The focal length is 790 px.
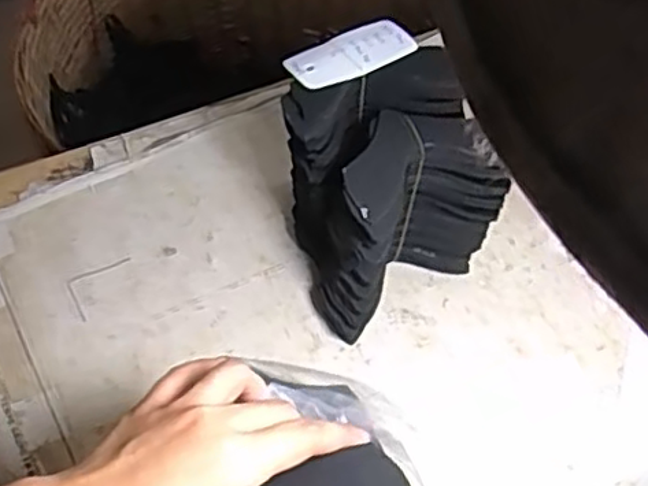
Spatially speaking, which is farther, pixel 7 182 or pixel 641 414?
pixel 7 182

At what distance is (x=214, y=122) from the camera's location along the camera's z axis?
806 mm

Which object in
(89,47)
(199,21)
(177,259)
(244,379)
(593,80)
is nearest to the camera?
(593,80)

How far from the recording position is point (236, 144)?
0.790 m

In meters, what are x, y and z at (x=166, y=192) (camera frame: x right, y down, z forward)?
(-0.151, -0.049, 0.753)

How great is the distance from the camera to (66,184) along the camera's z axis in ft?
2.458

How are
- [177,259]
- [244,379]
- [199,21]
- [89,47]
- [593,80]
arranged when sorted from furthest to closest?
[199,21] > [89,47] > [177,259] > [244,379] > [593,80]

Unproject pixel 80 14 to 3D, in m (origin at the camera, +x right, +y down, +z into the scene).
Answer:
(-0.454, -0.426, 1.451)

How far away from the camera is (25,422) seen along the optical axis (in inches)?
24.58

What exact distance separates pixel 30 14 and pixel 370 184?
0.940 m

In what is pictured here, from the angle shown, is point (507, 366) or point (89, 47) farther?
point (89, 47)

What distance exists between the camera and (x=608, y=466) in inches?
24.36

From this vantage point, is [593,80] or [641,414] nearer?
[593,80]

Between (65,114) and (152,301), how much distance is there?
2.645 ft

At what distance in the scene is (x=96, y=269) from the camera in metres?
0.702

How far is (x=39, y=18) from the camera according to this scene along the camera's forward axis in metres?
1.302

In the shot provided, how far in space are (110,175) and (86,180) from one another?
22 millimetres

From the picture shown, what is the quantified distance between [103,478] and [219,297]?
331 millimetres

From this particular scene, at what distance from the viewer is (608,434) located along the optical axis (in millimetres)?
635

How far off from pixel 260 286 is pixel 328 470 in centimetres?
29.6

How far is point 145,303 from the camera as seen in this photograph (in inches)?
27.04

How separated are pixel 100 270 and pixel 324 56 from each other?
0.895ft

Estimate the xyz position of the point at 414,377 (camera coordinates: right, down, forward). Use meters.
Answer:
(0.075, 0.111, 0.661)
